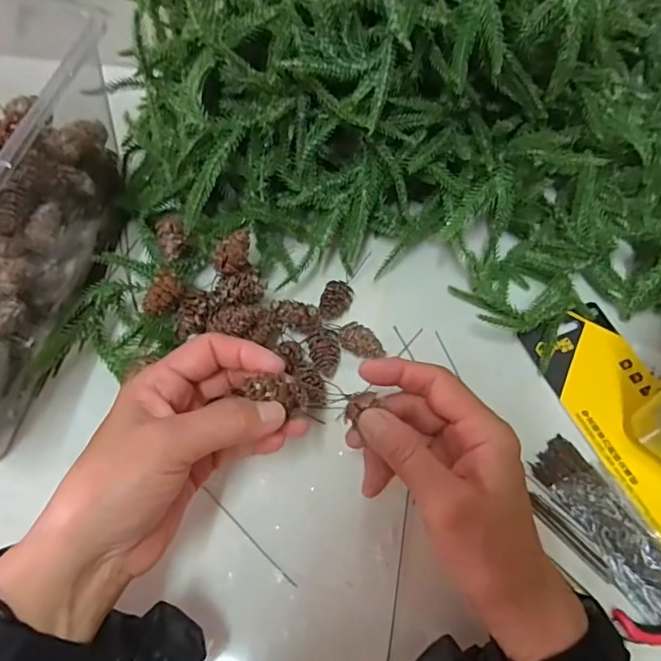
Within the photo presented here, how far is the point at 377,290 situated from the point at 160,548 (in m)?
0.24

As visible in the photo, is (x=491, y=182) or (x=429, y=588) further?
(x=491, y=182)

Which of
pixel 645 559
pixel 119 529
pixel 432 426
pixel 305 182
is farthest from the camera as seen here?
pixel 305 182

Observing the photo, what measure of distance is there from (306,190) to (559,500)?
0.28 m

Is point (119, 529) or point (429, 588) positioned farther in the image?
point (429, 588)

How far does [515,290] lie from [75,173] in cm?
34.5

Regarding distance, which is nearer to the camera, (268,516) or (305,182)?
(268,516)

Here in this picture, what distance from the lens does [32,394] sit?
34.5 centimetres

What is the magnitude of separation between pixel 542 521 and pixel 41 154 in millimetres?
403

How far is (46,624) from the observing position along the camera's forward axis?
20.7 centimetres

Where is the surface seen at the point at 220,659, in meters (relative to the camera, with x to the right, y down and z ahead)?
(-0.061, 0.183, 0.277)

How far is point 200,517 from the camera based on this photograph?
1.028ft

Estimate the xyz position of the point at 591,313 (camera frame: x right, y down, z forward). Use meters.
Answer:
(0.205, -0.014, 0.390)

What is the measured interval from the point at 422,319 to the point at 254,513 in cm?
19.0

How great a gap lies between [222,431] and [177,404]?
0.128ft

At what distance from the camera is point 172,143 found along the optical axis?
36.6cm

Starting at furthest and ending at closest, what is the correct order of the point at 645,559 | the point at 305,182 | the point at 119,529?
the point at 305,182 → the point at 645,559 → the point at 119,529

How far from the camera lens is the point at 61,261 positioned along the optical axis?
1.151ft

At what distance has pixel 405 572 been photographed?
0.30 metres

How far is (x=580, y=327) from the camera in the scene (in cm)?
39.1

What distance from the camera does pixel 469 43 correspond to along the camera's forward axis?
1.122ft

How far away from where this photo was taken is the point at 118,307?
367mm

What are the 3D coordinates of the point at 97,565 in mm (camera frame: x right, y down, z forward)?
(-99, 100, 211)
